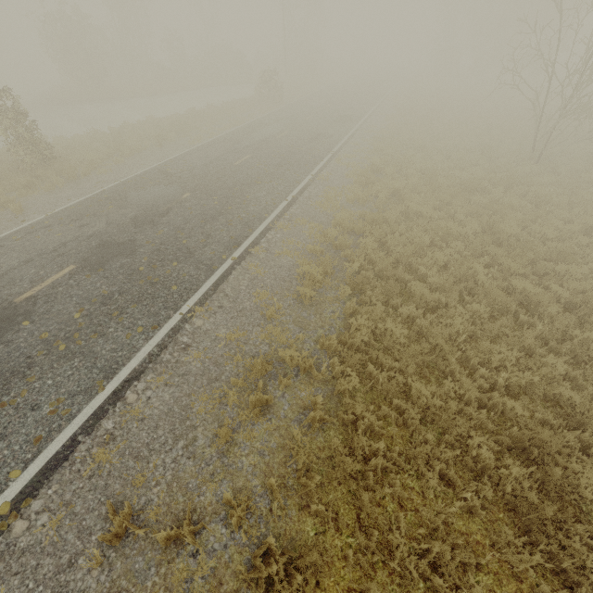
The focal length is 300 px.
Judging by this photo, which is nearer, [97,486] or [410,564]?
[410,564]

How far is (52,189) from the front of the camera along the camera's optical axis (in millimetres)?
12234

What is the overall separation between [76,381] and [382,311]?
632cm

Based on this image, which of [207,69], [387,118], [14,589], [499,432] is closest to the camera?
[14,589]

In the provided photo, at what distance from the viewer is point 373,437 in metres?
5.20

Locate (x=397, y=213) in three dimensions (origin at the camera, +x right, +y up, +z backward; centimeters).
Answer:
(364, 300, -1073)

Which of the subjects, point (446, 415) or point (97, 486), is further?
point (446, 415)

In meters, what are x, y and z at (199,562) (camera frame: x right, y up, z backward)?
(-1.24, -3.42, -3.81)

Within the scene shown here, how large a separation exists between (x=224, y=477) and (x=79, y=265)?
270 inches

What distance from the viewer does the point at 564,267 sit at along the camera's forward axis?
812 cm

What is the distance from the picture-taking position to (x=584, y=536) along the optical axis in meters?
3.99

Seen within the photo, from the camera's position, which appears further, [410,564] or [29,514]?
[29,514]

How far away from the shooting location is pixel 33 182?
480 inches

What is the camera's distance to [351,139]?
18375 mm

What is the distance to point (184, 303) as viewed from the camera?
7.11 metres

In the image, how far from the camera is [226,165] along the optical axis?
13.9m

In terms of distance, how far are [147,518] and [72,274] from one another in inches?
248

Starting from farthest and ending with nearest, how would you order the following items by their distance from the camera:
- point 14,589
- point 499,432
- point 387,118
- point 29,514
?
1. point 387,118
2. point 499,432
3. point 29,514
4. point 14,589

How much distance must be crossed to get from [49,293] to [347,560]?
8178mm

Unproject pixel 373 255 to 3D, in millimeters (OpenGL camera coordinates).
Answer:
(2204, 1174, -8445)

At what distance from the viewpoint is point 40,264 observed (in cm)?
798
